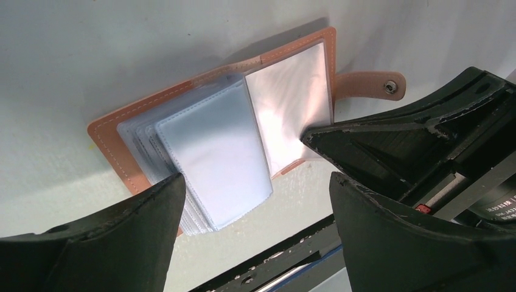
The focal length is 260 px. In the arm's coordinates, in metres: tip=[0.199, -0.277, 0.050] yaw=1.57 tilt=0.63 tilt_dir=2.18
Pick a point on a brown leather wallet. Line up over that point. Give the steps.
Brown leather wallet: pixel (112, 137)
Where the gripper would land: (238, 159)
Error right in the image ≈ -0.064 m
Error up in the image ≈ 0.026 m
Image right, in the arm's axes = (cos(yaw), sin(yaw)) = (cos(1.57), sin(1.57)) = (0.001, 1.000)
Image up, in the arm's axes = (-sin(yaw), cos(yaw)) = (-1.000, 0.001)
Move = error right * image right + error up * image up = -0.064 * (0.001, 1.000) + 0.026 * (-1.000, 0.001) = (-0.026, -0.064) m
New position = tip + move = (0.199, -0.277) + (-0.026, -0.064) = (0.173, -0.341) m
Length of the move = sqrt((-0.026)^2 + (-0.064)^2) = 0.069 m
Lined up already (within 0.02 m)? 0.069 >= 0.02, so no
